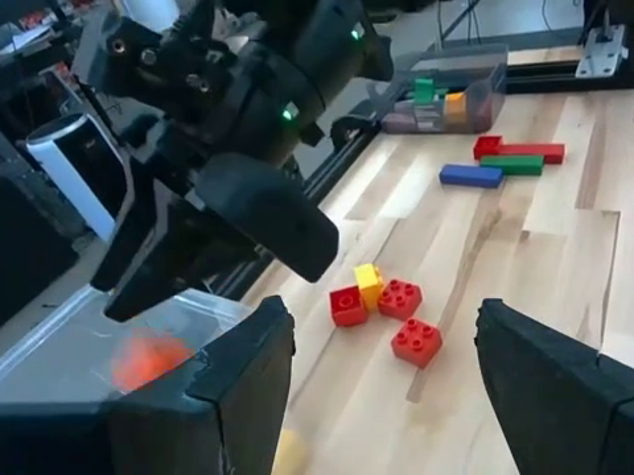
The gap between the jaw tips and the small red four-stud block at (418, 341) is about 266 millimeters.
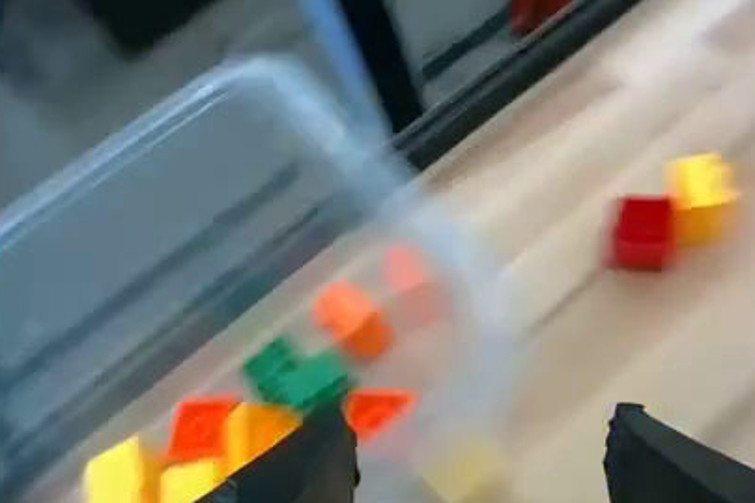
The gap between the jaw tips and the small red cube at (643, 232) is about 223 millimeters.
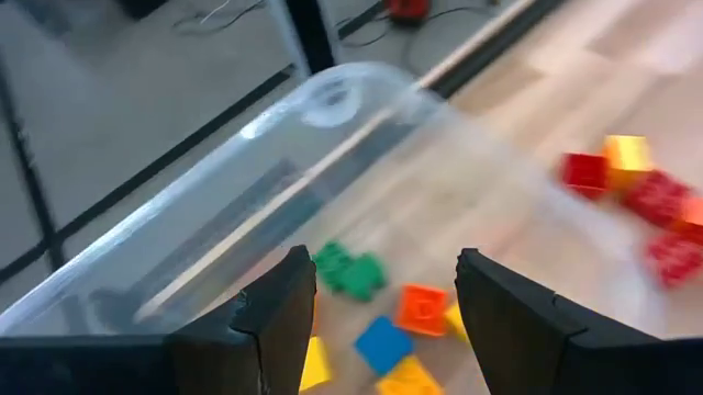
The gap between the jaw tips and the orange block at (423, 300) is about 162 millimeters.
